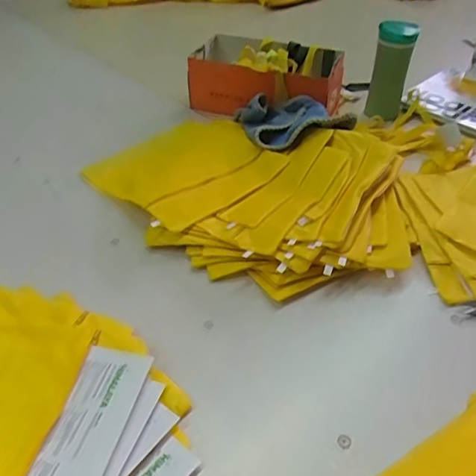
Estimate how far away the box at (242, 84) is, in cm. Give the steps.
Opposite edges: (187, 70), (341, 86)
Actual size ≈ 32.4 cm
Size in the image = √((341 − 187)² + (86 − 70)²) = 155 px
Focal length ≈ 490 px
Depth = focal length × actual size ÷ size in the image = 490 × 32.4 ÷ 155 = 102.4 cm
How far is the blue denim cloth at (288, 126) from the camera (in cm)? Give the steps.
Opposite edges: (234, 119), (356, 123)
Actual size ≈ 22.8 cm
Size in the image = √((356 − 234)² + (123 − 119)²) = 122 px
Depth = focal length × actual size ÷ size in the image = 490 × 22.8 ÷ 122 = 91.6 cm
